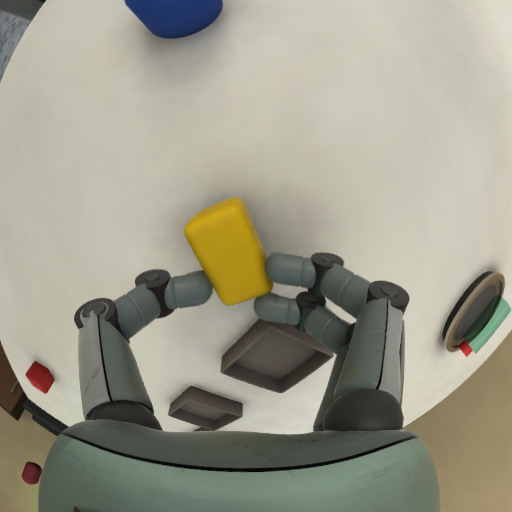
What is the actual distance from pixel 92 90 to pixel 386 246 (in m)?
0.243

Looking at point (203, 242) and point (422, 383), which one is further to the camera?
point (422, 383)

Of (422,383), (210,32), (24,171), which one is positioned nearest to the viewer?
(210,32)

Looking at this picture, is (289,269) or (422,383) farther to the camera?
(422,383)

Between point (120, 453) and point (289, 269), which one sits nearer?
point (120, 453)

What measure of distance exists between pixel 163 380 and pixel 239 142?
24.7cm

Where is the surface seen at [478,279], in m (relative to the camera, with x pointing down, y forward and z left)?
(0.028, 0.166, -0.265)

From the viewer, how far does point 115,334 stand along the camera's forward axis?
0.209 feet

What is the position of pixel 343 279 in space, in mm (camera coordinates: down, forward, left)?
(10, 85, -36)

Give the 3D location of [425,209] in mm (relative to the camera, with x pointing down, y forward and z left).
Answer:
(-36, 135, -133)

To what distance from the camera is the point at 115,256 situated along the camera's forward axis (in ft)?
0.470

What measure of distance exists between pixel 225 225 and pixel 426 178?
5.98 inches

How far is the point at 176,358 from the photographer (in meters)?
0.191

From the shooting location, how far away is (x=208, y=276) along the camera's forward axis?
0.350ft

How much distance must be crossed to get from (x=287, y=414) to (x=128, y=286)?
0.864 ft

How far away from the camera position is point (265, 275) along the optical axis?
10.8 cm

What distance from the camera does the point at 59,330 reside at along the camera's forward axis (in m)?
0.180

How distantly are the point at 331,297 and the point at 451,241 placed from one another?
16.3cm

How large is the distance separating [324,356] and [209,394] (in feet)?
0.454

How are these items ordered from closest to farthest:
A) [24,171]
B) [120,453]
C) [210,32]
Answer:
[120,453], [210,32], [24,171]

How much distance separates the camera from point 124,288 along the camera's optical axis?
6.11 inches

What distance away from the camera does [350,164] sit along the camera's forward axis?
0.123 metres

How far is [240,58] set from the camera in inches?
3.66
